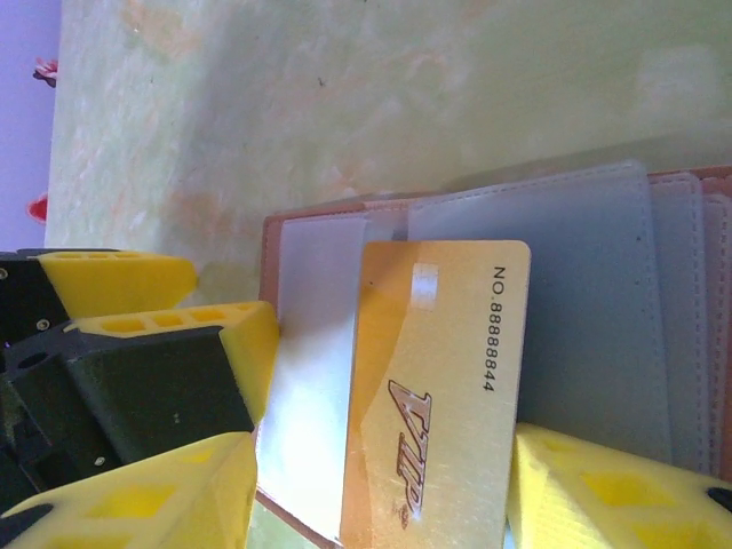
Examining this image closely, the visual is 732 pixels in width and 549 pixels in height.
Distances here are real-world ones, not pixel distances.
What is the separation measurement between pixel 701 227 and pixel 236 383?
0.117 m

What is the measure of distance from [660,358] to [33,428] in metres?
0.142

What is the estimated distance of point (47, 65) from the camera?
55.9 cm

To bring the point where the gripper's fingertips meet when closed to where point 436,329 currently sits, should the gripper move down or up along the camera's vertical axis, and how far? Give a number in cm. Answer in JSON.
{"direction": "up", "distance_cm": 2.4}

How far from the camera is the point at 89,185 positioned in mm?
373

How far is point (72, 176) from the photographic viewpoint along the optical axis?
41.7 cm

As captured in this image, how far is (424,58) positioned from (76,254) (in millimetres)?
168

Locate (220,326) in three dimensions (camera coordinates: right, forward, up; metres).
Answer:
(-0.043, 0.128, -0.015)

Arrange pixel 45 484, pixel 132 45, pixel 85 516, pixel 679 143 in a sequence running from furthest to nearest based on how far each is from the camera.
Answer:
pixel 132 45, pixel 45 484, pixel 679 143, pixel 85 516

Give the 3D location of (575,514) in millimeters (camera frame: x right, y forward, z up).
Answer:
(29, 61, -33)

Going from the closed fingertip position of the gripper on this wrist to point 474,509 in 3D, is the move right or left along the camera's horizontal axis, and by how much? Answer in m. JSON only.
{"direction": "right", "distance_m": 0.019}

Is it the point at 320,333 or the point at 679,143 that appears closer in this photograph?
the point at 679,143

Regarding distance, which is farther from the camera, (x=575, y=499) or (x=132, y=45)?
(x=132, y=45)

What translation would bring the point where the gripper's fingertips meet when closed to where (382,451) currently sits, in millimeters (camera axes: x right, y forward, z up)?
(1, 15, -6)

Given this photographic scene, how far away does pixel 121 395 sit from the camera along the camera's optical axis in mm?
107

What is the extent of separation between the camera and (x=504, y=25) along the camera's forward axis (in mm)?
111

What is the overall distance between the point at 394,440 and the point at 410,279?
0.126ft

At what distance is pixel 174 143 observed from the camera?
9.95 inches

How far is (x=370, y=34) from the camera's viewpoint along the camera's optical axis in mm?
145

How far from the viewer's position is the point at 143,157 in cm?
28.6

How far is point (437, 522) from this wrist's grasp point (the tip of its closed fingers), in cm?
2.1

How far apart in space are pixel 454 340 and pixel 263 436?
10.2 cm

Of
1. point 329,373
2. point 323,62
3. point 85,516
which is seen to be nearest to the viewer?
point 85,516

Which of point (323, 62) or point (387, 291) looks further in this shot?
point (323, 62)

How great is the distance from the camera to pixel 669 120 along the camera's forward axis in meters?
0.085

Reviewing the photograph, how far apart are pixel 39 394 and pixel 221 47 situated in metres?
0.183

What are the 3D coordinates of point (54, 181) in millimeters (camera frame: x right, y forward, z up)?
(-339, 474, 101)
